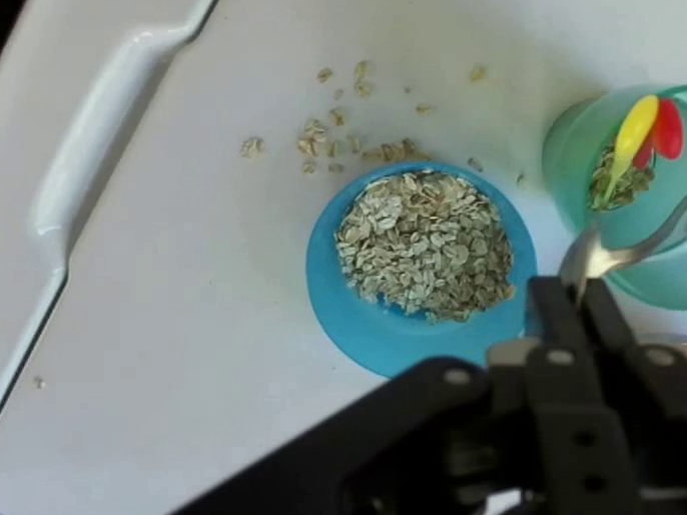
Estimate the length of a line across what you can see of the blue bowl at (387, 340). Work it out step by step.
Real span ≈ 12.1 cm
Edges: (306, 283), (534, 250)
Span in pixels = sqrt((534 - 306)^2 + (283 - 250)^2) = 230 px
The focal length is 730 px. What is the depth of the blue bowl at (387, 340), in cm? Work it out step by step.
Distance = focal length * real span / span in pixels = 730 * 12.1 / 230 = 38.4 cm
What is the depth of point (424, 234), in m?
0.408
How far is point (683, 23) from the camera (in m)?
0.401
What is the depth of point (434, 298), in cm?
41.8
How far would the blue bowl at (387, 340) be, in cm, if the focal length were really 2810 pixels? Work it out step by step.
Distance = focal length * real span / span in pixels = 2810 * 12.1 / 230 = 147.8 cm
